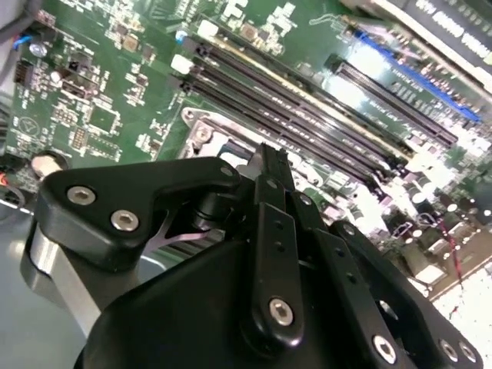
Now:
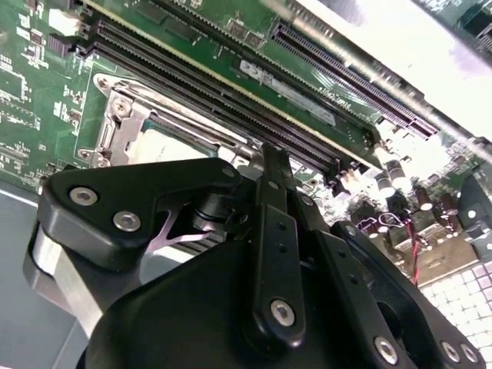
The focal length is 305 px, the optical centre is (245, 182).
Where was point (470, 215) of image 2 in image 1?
[486, 214]
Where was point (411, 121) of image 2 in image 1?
[437, 133]
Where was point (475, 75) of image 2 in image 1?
out of view
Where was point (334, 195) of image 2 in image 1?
[379, 201]
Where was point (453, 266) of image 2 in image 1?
[484, 256]
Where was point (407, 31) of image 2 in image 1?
[474, 45]
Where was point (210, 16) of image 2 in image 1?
[285, 61]
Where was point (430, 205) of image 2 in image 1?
[455, 206]
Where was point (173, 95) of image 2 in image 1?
[249, 123]
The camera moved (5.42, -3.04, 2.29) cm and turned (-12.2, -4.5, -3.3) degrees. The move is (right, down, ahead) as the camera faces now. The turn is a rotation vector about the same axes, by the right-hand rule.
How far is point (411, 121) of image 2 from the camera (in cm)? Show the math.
Match in image 1: (437, 133)
Lens distortion: small
Corrected for the turn = (437, 133) rotated by (12.2, 4.5, 3.3) degrees = (490, 71)
Parallax in x = 490 - 411 = 79 px
Pixels from centre = 490 - 245 = 245 px
Depth = (focal length × move right - pixels from centre × move ahead) / parallax = (305 × 5.42 - 245 × 2.29) / 79 = (1653.1 - 561.05) / 79 = 1092.05 / 79 = 13.8 cm
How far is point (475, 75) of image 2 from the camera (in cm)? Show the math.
Match in image 1: out of view, so can't triangulate
Depth by eye ≈ 6.3 cm
